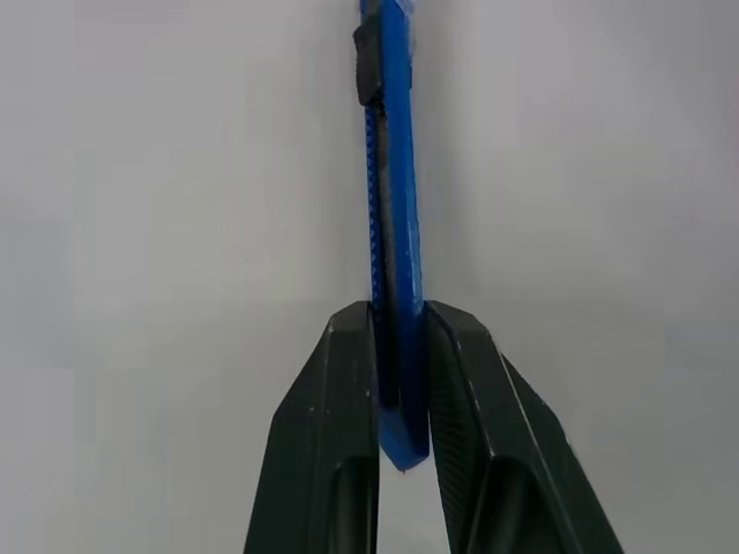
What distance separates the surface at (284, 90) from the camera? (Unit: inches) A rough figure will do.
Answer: 5
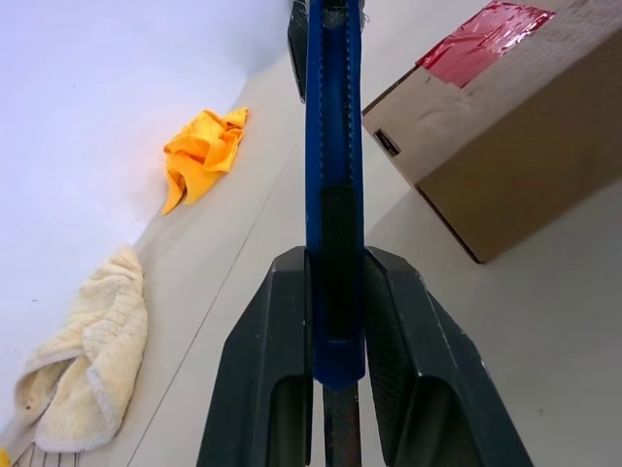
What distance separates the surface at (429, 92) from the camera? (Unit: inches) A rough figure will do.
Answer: 7
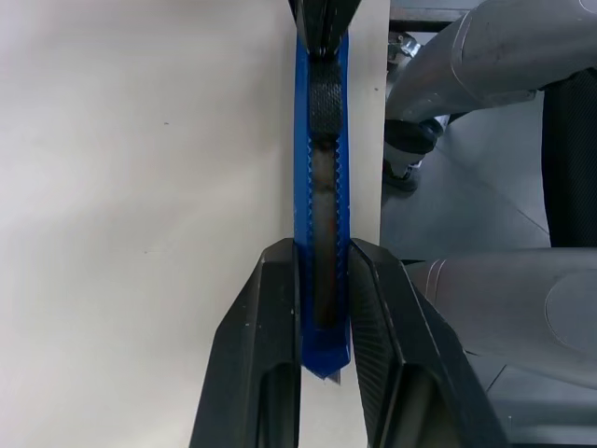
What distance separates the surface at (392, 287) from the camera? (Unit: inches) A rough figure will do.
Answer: 3
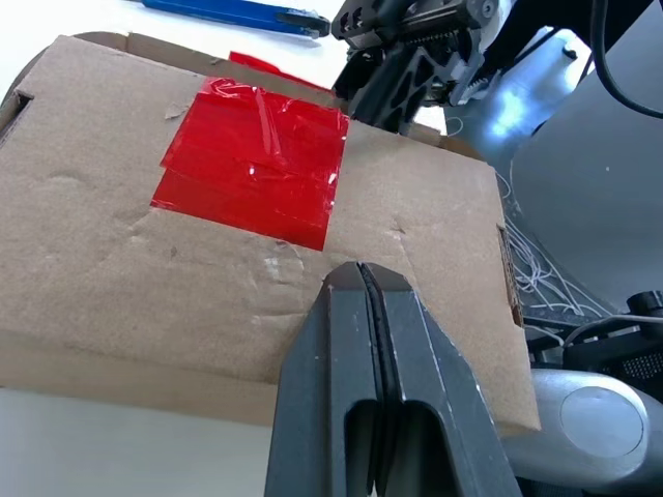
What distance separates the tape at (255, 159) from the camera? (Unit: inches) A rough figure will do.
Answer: 5
